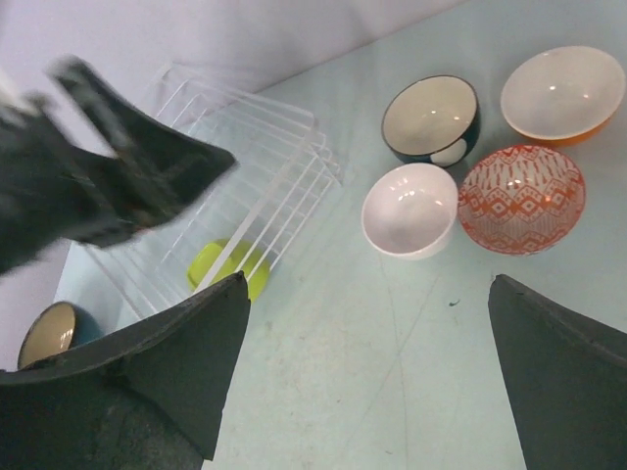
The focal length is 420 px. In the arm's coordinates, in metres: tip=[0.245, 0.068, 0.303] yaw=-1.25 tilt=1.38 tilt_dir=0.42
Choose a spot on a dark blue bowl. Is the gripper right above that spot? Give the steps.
Dark blue bowl: at (433, 112)
Going straight down, the gripper lands at: (510, 384)
Gap right in the image: about -0.040 m
Gap up in the image: about 0.316 m
Image right, in the arm's axes = (cos(yaw), sin(yaw)) = (cos(-1.25), sin(-1.25)) = (0.315, -0.949)
Image up, in the arm's axes = (-sin(yaw), cos(yaw)) = (0.949, 0.315)
Move = gap right * image right + gap up * image up = -0.040 * (0.315, -0.949) + 0.316 * (0.949, 0.315) = (0.287, 0.138) m
Target = tip + move = (0.245, 0.068) + (0.287, 0.138) = (0.532, 0.206) m
Distance to move = sqrt(0.287^2 + 0.138^2) = 0.318 m
Lined up (within 0.02 m)? 0.318 >= 0.02, so no
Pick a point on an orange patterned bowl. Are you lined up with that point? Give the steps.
Orange patterned bowl: at (522, 190)
Going straight down, the gripper lands at: (510, 384)
Gap right in the image: about 0.043 m
Gap up in the image: about 0.190 m
Image right, in the arm's axes = (cos(yaw), sin(yaw)) = (cos(-1.25), sin(-1.25)) = (0.315, -0.949)
Image up, in the arm's axes = (-sin(yaw), cos(yaw)) = (0.949, 0.315)
Move = gap right * image right + gap up * image up = 0.043 * (0.315, -0.949) + 0.190 * (0.949, 0.315) = (0.194, 0.019) m
Target = tip + move = (0.245, 0.068) + (0.194, 0.019) = (0.439, 0.087) m
Distance to move = sqrt(0.194^2 + 0.019^2) = 0.195 m
Lined up (within 0.02 m)? 0.195 >= 0.02, so no
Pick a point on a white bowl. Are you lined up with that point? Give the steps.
White bowl: at (562, 93)
Going straight down, the gripper lands at: (510, 384)
Gap right in the image: about 0.103 m
Gap up in the image: about 0.290 m
Image right, in the arm's axes = (cos(yaw), sin(yaw)) = (cos(-1.25), sin(-1.25)) = (0.315, -0.949)
Image up, in the arm's axes = (-sin(yaw), cos(yaw)) = (0.949, 0.315)
Move = gap right * image right + gap up * image up = 0.103 * (0.315, -0.949) + 0.290 * (0.949, 0.315) = (0.308, -0.006) m
Target = tip + move = (0.245, 0.068) + (0.308, -0.006) = (0.553, 0.062) m
Distance to move = sqrt(0.308^2 + (-0.006)^2) = 0.308 m
Lined up (within 0.02 m)? 0.308 >= 0.02, so no
